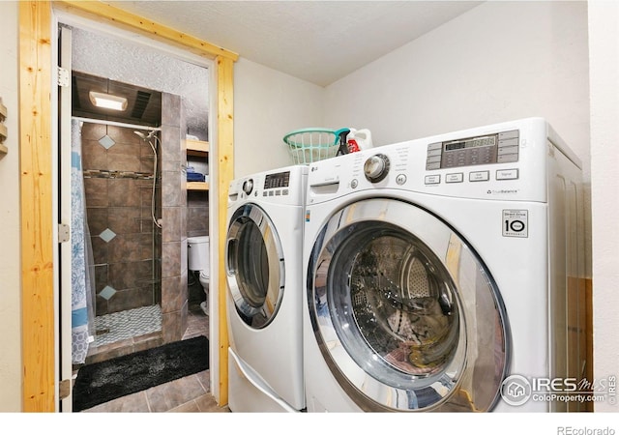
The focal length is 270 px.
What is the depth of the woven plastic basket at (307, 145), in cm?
169.1
